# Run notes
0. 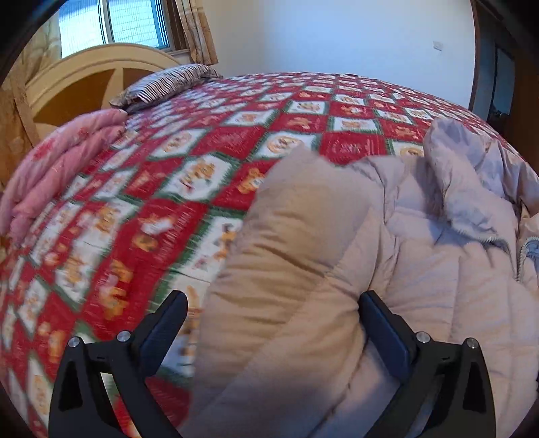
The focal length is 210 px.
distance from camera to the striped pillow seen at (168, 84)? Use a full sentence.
The depth of the striped pillow seen at (168, 84) is 735 mm.
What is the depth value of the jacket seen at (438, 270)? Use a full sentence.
The camera is separated from the jacket seen at (438, 270) by 90 mm.
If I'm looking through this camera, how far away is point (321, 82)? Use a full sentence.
Looking through the camera, point (321, 82) is about 586 mm away.
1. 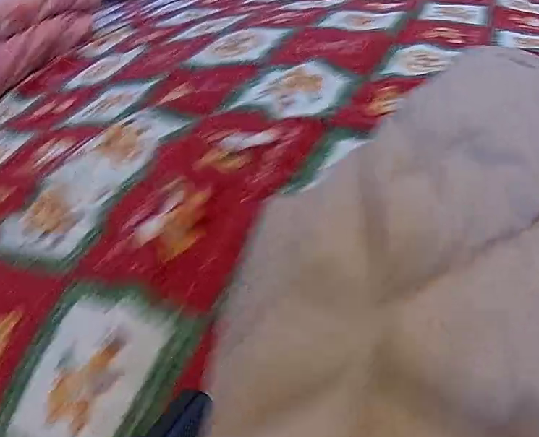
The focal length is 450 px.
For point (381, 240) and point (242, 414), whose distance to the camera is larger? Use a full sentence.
Checking point (381, 240) against point (242, 414), the farther from the camera turns out to be point (381, 240).
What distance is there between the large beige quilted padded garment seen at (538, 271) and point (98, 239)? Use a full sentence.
The Euclidean distance from the large beige quilted padded garment seen at (538, 271) to point (98, 239) measures 203 mm.
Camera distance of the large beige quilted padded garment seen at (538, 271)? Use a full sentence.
The large beige quilted padded garment seen at (538, 271) is at a depth of 101 mm.
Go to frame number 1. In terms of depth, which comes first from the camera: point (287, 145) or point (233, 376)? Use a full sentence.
Of point (287, 145) and point (233, 376), the shallower in depth is point (233, 376).
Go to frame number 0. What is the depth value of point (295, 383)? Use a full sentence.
Measured from the camera, point (295, 383) is 61 mm away.
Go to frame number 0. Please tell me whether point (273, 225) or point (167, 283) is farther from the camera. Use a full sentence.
Of point (273, 225) and point (167, 283), the more remote from the camera is point (167, 283).
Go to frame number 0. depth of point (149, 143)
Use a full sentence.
The estimated depth of point (149, 143) from the camera is 348 mm.
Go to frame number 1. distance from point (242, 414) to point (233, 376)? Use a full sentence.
The estimated distance from point (233, 376) to point (242, 414) is 11 mm.
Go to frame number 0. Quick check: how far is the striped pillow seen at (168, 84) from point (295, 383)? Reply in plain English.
Straight-line distance, the striped pillow seen at (168, 84) to point (295, 383): 1150 mm.
